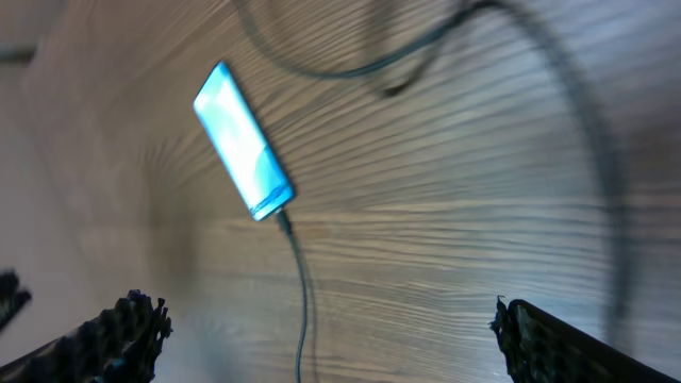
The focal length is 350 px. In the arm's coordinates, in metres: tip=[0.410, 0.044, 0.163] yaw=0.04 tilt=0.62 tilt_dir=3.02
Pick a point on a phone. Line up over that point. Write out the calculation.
Phone: pixel (220, 106)
Going straight down, the gripper lands at: (488, 172)
Gap right in the image ~ -0.269 m
Gap up in the image ~ 0.027 m
Image right, in the arm's axes = (cos(yaw), sin(yaw)) = (cos(0.04), sin(0.04)) = (0.999, 0.040)
Image up, in the arm's axes = (-sin(yaw), cos(yaw)) = (-0.040, 0.999)
Move = gap right * image right + gap up * image up = -0.269 * (0.999, 0.040) + 0.027 * (-0.040, 0.999) = (-0.270, 0.016) m
New position = tip + move = (0.410, 0.044) + (-0.270, 0.016) = (0.140, 0.060) m
Length of the move = sqrt((-0.270)**2 + 0.016**2) = 0.270 m
Lined up already (within 0.02 m)? 0.270 >= 0.02, so no
